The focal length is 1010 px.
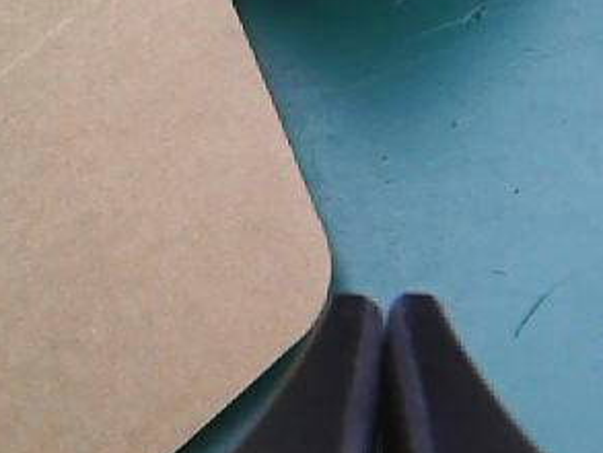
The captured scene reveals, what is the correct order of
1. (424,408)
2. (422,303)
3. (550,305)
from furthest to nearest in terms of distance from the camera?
1. (550,305)
2. (422,303)
3. (424,408)

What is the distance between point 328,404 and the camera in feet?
0.308

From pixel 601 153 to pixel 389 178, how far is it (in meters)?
0.051

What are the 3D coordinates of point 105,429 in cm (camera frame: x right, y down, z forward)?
(-4.2, 4.3, 23.2)

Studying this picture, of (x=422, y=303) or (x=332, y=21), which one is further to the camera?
(x=332, y=21)

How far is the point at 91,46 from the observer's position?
0.864ft

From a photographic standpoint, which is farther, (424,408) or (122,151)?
(122,151)

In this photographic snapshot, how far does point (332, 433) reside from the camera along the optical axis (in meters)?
0.089

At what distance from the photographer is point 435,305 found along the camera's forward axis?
0.382ft

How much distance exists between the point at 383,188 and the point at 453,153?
1.9 centimetres

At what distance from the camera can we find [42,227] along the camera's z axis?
24.9 centimetres

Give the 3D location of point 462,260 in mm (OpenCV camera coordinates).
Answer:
(37, 8, 237)

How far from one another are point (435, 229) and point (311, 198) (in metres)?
0.031

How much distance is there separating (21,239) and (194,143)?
0.046 m

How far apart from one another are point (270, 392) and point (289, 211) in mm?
41

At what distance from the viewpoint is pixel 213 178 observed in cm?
24.7

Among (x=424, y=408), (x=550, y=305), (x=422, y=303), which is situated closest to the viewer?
(x=424, y=408)

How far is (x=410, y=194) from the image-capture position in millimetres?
244

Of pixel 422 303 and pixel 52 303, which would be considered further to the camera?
pixel 52 303

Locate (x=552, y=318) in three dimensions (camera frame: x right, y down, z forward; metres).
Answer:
(0.056, 0.021, 0.230)

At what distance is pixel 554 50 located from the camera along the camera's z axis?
250mm

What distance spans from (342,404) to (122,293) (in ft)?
0.503

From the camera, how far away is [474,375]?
0.100m
